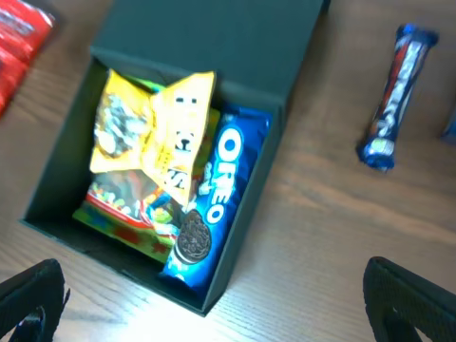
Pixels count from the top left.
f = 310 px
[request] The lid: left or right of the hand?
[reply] right
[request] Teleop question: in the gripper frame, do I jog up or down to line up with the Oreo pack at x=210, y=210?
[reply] down
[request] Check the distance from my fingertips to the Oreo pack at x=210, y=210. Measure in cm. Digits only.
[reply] 17.3
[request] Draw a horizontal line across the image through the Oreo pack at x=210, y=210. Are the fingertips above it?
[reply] no
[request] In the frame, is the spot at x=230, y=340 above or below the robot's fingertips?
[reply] below
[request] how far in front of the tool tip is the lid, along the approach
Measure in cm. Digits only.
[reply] 22.2
